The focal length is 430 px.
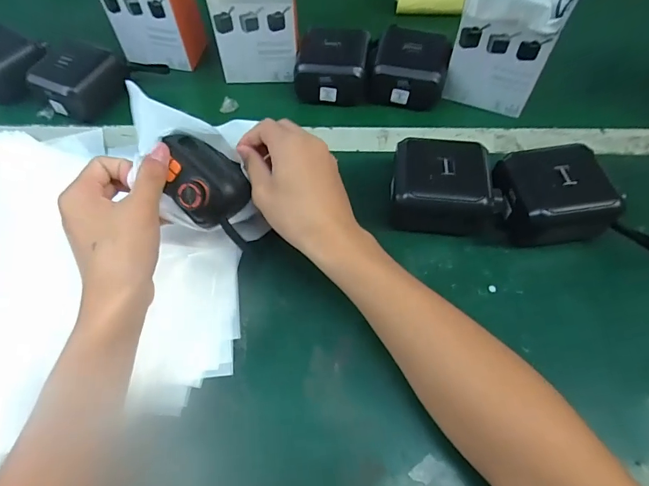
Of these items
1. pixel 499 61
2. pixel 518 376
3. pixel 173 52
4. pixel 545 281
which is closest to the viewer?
pixel 518 376

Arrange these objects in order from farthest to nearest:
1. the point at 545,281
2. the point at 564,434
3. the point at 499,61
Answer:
the point at 499,61
the point at 545,281
the point at 564,434

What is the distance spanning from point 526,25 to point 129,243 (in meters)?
0.428

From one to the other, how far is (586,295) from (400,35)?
36.6cm

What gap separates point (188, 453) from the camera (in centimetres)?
33.4

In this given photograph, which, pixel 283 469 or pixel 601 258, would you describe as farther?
pixel 601 258

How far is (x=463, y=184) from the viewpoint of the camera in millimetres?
403

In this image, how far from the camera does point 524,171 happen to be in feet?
1.355

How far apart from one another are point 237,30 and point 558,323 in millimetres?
462

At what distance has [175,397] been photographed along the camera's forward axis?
1.154 ft

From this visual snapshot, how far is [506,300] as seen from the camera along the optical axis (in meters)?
0.401

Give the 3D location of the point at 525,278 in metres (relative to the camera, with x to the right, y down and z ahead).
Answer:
(0.188, 0.033, 0.406)

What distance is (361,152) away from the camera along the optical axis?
48.0 centimetres

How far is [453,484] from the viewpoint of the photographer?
32.4 centimetres

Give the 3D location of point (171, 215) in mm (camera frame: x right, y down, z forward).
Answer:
(-135, -24, 369)

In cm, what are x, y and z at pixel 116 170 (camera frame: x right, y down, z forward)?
(-17.5, -6.1, 35.2)

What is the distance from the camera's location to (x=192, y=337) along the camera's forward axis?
1.254 ft

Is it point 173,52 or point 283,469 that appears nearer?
point 283,469

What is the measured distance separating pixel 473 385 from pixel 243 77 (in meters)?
0.464

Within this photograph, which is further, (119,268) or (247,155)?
(247,155)

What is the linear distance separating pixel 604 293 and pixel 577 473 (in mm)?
196

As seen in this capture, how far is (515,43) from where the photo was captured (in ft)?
1.504

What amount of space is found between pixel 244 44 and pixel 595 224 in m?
0.430
